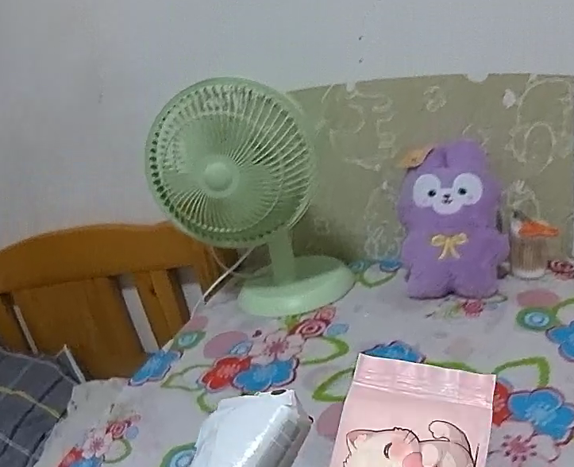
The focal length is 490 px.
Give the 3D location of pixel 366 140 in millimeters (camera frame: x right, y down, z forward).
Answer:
(112, -139, 715)

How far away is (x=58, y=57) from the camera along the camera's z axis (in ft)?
2.82

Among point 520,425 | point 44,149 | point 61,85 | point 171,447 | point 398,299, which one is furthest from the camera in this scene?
point 44,149

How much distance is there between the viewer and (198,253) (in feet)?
2.77

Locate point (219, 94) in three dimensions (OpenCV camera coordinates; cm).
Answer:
(-8.0, -15.8, 53.5)

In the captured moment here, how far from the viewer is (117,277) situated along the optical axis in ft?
3.18

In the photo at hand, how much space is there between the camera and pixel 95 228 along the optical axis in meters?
0.92

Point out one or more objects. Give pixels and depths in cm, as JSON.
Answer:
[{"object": "purple plush", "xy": [452, 229], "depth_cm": 58.5}, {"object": "green fan", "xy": [237, 177], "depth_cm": 55.3}]

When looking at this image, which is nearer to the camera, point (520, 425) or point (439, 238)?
point (520, 425)

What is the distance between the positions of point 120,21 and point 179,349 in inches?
23.03

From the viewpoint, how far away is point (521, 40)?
1.913 feet

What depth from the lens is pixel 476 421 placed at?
10.8 centimetres

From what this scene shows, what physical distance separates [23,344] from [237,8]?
1.00 meters

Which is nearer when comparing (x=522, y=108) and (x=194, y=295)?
(x=522, y=108)

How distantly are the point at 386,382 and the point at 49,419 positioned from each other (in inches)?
38.06

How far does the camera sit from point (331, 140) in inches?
29.00

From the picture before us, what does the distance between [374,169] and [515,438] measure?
1.537 ft

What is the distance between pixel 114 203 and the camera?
3.005ft
